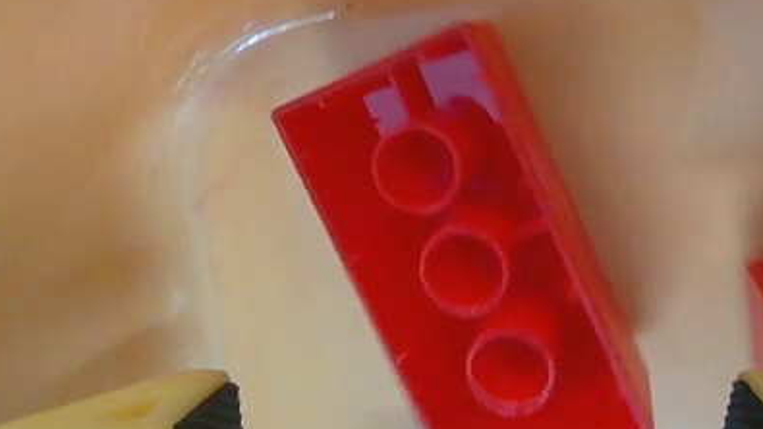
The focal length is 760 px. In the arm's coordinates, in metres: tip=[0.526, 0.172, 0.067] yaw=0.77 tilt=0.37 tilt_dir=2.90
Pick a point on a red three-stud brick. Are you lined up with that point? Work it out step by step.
Red three-stud brick: pixel (472, 254)
Where the gripper would land: (499, 361)
Error right in the picture ≈ -0.005 m
Error up in the picture ≈ 0.015 m
Picture right, in the arm's axes = (cos(yaw), sin(yaw)) = (cos(0.77), sin(0.77)) = (0.718, 0.696)
Picture up, in the arm's axes = (-sin(yaw), cos(yaw)) = (-0.696, 0.718)
Move = error right × picture right + error up × picture up = -0.005 × (0.718, 0.696) + 0.015 × (-0.696, 0.718) = (-0.014, 0.007) m
New position = tip + move = (0.526, 0.172) + (-0.014, 0.007) = (0.512, 0.179) m
Length of the move = √((-0.014)² + 0.007²) = 0.016 m
Lined up (within 0.02 m)? 0.016 < 0.02, so yes
